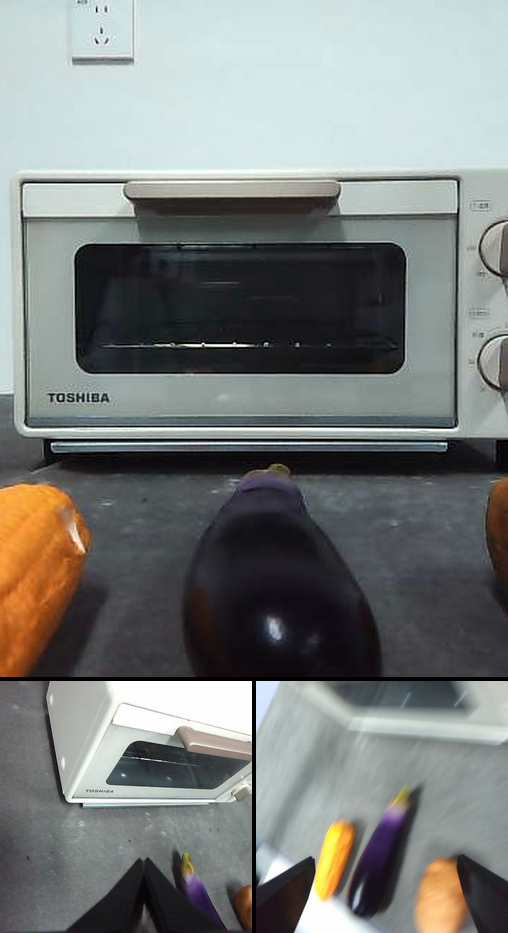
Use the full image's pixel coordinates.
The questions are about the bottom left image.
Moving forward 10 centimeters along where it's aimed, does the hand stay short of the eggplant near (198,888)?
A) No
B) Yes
B
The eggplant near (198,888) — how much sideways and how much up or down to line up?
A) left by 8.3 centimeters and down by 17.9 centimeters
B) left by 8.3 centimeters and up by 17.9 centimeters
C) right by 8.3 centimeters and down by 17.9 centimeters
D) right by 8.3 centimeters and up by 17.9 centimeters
C
